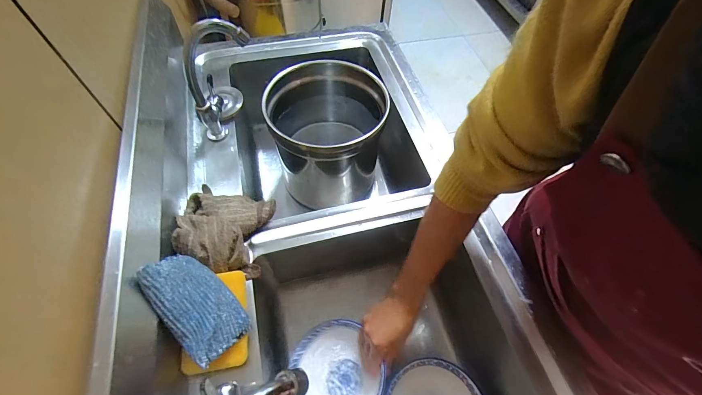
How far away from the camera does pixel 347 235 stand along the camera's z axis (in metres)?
0.482

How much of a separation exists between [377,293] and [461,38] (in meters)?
1.985

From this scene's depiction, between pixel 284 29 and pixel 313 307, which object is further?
pixel 284 29

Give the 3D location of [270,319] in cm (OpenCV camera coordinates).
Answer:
(-14.2, 21.5, 56.3)

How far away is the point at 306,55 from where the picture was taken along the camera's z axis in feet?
2.378

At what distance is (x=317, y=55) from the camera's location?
2.397 feet

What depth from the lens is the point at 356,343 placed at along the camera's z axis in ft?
1.786

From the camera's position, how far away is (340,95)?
0.698m

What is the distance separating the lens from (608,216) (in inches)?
7.24

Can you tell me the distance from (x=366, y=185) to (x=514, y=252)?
368 millimetres

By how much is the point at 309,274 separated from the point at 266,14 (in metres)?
0.961

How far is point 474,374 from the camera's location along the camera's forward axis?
54.4 cm

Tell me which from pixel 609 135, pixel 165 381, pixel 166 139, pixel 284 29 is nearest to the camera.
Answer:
pixel 609 135

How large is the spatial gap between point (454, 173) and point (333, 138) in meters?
0.400

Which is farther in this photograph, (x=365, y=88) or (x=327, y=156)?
(x=365, y=88)

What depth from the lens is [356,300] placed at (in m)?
0.620

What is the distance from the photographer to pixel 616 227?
181mm

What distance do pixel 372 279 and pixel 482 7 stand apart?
2135 millimetres

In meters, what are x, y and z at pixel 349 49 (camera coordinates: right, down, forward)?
(-0.002, -0.342, 0.738)

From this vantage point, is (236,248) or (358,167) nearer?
(236,248)

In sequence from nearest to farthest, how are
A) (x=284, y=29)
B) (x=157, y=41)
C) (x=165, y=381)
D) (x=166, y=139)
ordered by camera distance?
(x=165, y=381), (x=166, y=139), (x=157, y=41), (x=284, y=29)

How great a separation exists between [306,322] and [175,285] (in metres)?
0.298

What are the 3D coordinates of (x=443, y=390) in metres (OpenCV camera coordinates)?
(0.152, 0.316, 0.524)
